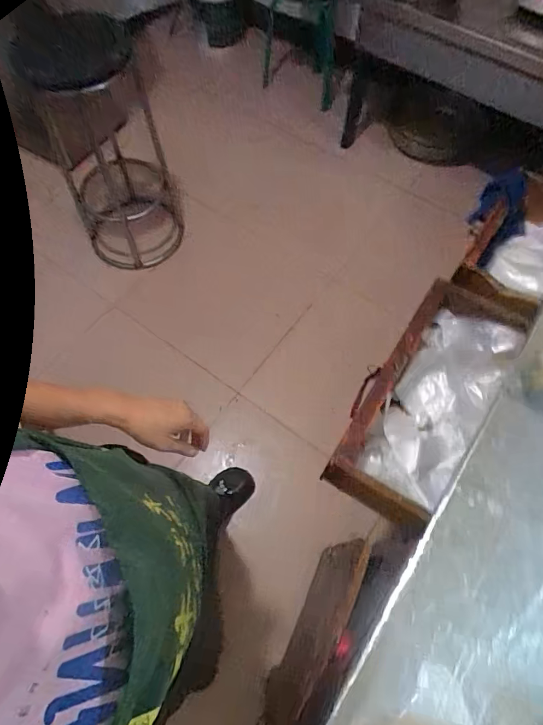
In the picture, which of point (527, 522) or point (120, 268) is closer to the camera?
point (527, 522)

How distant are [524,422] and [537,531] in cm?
15.4

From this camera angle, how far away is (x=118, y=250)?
1.779 m

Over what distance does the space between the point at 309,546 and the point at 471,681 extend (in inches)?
32.43

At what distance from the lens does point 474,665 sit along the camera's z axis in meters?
0.486

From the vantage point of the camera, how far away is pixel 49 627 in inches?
8.93

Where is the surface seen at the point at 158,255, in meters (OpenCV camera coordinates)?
(-0.459, -0.437, 1.781)

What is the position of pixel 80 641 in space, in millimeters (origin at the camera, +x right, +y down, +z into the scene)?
(-106, 154, 242)

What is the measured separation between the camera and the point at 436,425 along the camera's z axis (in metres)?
0.747

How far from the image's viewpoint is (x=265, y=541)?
50.57 inches

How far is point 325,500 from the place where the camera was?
133.7 cm

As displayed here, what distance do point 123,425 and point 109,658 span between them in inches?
11.83

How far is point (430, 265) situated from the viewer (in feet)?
4.187

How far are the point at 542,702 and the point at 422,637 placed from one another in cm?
12.9

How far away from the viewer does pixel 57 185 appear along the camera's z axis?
5.462 feet

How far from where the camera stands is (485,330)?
2.491 ft

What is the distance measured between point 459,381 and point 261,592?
0.811 m

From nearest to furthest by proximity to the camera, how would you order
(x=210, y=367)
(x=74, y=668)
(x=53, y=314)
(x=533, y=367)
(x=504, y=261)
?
(x=74, y=668) < (x=533, y=367) < (x=504, y=261) < (x=210, y=367) < (x=53, y=314)

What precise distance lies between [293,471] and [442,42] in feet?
5.534

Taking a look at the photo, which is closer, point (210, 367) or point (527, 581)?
point (527, 581)

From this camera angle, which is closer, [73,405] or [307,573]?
[73,405]

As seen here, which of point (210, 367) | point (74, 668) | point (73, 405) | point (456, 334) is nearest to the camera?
point (74, 668)

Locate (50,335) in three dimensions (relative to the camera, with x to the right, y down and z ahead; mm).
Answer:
(-862, -106, 1702)
